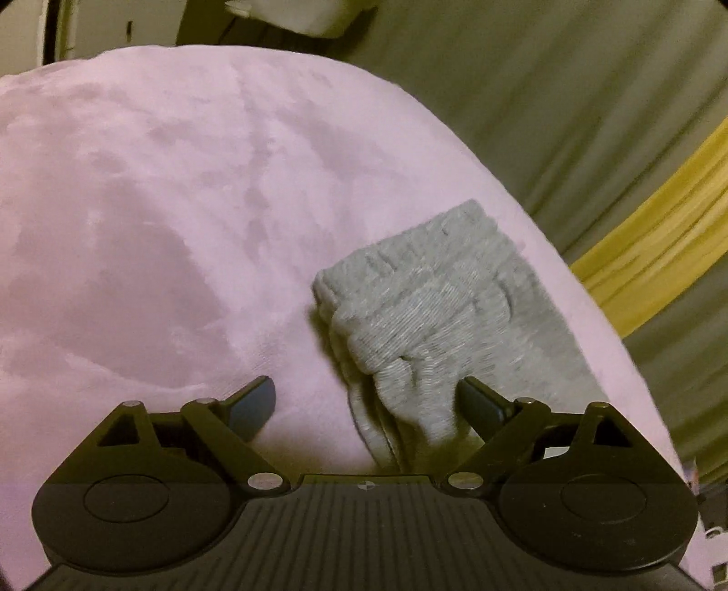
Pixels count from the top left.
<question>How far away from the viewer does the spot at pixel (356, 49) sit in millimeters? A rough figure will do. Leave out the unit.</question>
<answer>1215</answer>
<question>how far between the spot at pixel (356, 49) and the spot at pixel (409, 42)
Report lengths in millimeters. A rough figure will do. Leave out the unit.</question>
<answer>288</answer>
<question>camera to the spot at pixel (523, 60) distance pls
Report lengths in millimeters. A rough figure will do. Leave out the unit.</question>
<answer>812</answer>
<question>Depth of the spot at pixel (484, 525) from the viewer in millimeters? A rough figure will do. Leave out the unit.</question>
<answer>48</answer>
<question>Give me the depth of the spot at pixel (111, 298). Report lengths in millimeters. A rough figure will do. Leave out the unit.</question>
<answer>109</answer>
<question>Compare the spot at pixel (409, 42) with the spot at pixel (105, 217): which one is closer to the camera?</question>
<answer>spot at pixel (105, 217)</answer>
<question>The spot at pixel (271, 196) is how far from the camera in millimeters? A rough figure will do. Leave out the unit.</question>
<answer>179</answer>
